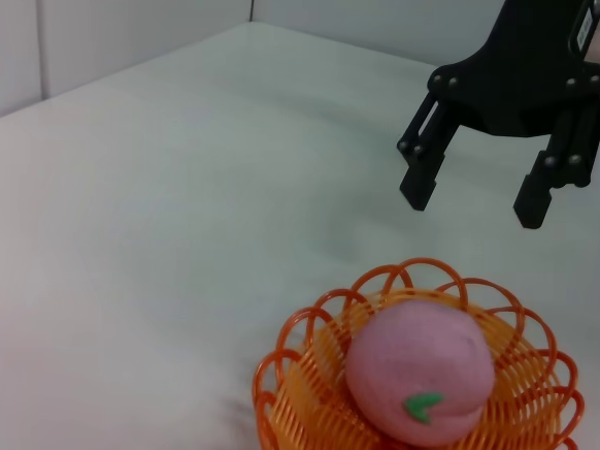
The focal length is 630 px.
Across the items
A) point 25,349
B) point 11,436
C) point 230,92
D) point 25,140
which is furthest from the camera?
point 230,92

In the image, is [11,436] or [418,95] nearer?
[11,436]

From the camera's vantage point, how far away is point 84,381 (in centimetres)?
28.7

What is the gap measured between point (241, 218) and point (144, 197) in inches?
2.67

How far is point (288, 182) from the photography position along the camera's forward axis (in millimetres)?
475

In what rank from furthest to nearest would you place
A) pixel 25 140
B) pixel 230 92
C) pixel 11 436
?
pixel 230 92, pixel 25 140, pixel 11 436

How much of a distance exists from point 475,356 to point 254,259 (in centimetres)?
16.2

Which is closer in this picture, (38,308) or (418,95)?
(38,308)

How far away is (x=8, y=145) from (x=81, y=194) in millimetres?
88

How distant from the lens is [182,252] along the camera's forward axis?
381 millimetres

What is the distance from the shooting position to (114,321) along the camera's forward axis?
322 mm

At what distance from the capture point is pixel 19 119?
1.633ft

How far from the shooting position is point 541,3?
12.30 inches

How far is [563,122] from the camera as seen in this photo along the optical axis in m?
0.309

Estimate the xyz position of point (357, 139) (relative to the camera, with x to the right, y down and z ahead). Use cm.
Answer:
(5.1, -7.6, 55.8)

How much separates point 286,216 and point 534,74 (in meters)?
0.186

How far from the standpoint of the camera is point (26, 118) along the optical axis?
19.74 inches

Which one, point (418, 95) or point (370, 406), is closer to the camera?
point (370, 406)

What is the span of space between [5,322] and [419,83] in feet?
1.754

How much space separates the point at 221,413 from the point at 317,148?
0.966 ft

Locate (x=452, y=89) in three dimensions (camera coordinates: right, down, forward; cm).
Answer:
(8.1, -7.2, 33.6)

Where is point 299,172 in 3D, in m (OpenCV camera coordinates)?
(0.000, -0.041, 0.490)

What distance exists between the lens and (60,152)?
46.2cm
